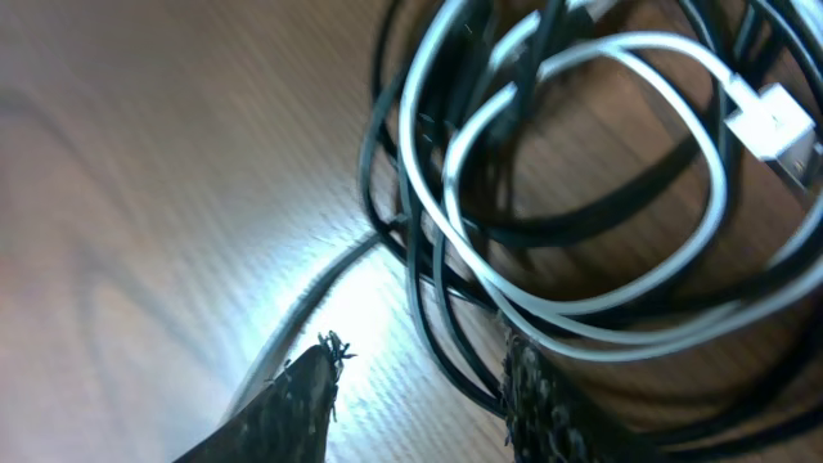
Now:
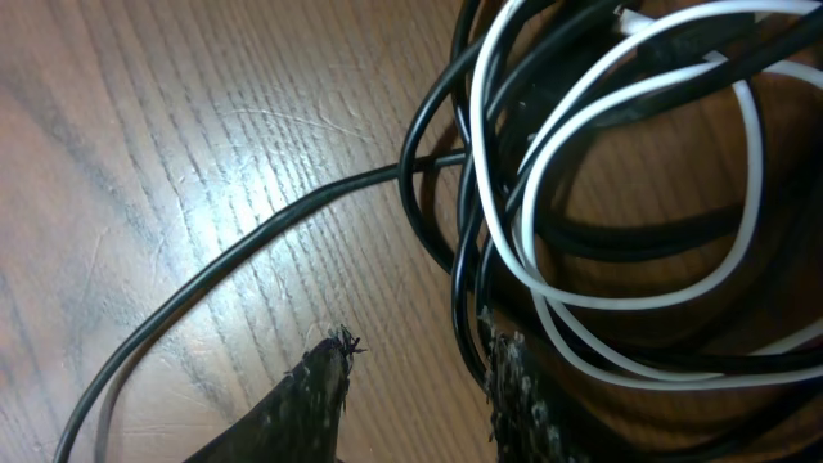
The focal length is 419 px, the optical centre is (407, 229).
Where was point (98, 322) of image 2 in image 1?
[186, 443]
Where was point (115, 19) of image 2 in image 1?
[161, 205]
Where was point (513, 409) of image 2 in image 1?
on the gripper
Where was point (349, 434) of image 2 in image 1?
out of view
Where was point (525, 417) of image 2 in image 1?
on the gripper
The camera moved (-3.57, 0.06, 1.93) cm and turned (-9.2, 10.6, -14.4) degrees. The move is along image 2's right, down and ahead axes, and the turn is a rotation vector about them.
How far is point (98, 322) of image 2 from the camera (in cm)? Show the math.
In image 1: (186, 443)
Lens distortion: small
Corrected for the turn = (186, 443) rotated by (9.2, -10.6, 14.4) degrees = (49, 312)
Shift in x = 49 − 98 = -49 px
Pixels from centre = 49 − 407 = -358 px
Depth = (focal length × move right − pixels from centre × move ahead) ÷ shift = (419 × (-3.57) − (-358) × 1.93) ÷ (-49) = (-1495.83 − (-690.94)) ÷ (-49) = -804.89 ÷ (-49) = 16.4 cm
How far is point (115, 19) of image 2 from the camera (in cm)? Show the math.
In image 1: (161, 205)
Lens distortion: small
Corrected for the turn = (161, 205) rotated by (9.2, -10.6, 14.4) degrees = (57, 45)
Shift in x = 57 − 115 = -58 px
Pixels from centre = 57 − 407 = -350 px
Depth = (focal length × move right − pixels from centre × move ahead) ÷ shift = (419 × (-3.57) − (-350) × 1.93) ÷ (-58) = (-1495.83 − (-675.5)) ÷ (-58) = -820.33 ÷ (-58) = 14.1 cm
